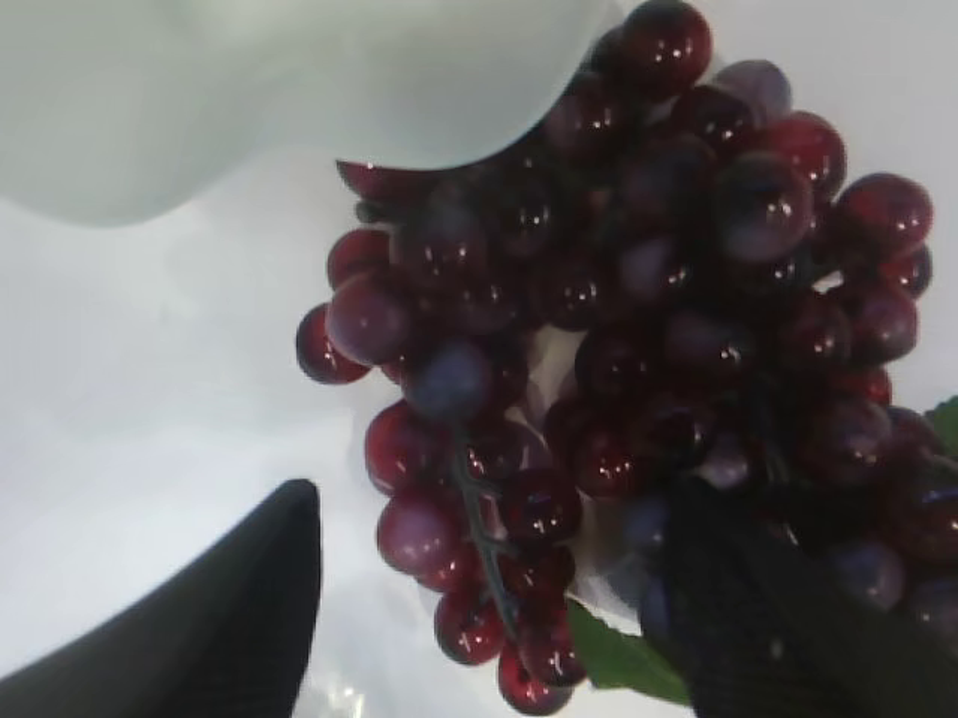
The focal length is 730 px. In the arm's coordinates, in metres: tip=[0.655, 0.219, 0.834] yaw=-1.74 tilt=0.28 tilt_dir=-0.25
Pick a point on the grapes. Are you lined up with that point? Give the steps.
Grapes: at (599, 299)
Spot straight below the gripper: (487, 471)
Offset right in the picture ≈ 0.022 m
Offset up in the picture ≈ 0.037 m
Picture right, in the arm's axes = (cos(yaw), sin(yaw)) = (cos(-1.74), sin(-1.74)) = (-0.168, -0.986)
Picture up, in the arm's axes = (-sin(yaw), cos(yaw)) = (0.986, -0.168)
Move = offset right * picture right + offset up * picture up = 0.022 * (-0.168, -0.986) + 0.037 * (0.986, -0.168) = (0.033, -0.028) m
Target = tip + move = (0.655, 0.219) + (0.033, -0.028) = (0.688, 0.191) m
Length of the move = sqrt(0.033^2 + (-0.028)^2) = 0.043 m
Lined up (within 0.02 m)? 0.043 >= 0.02, so no
